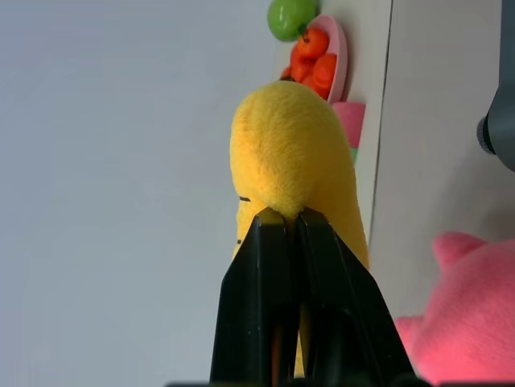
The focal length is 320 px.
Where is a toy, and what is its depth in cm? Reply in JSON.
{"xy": [292, 165], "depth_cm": 9.0}
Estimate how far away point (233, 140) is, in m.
0.10
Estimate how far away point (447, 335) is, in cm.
14.5
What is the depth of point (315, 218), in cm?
8.5
